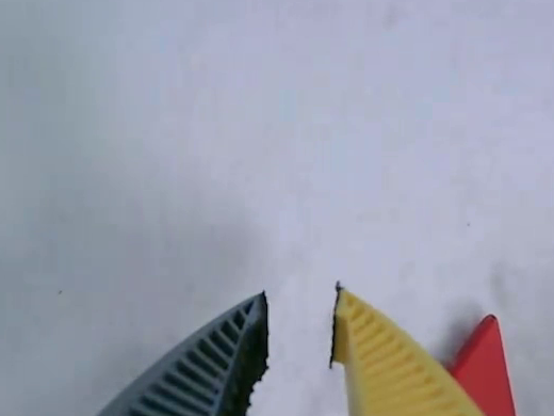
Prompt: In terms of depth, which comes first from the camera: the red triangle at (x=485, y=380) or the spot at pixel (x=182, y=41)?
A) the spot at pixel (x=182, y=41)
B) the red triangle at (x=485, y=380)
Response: B) the red triangle at (x=485, y=380)

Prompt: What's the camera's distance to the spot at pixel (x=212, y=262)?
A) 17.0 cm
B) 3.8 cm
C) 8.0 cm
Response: A) 17.0 cm

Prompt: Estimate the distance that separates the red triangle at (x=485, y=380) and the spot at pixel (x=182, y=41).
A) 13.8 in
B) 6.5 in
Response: B) 6.5 in

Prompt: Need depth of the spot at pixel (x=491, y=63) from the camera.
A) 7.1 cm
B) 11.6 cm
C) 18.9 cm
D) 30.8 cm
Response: C) 18.9 cm

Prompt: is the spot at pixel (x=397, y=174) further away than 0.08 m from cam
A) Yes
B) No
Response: A) Yes

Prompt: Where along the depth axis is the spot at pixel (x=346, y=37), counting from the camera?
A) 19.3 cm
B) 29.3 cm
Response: A) 19.3 cm

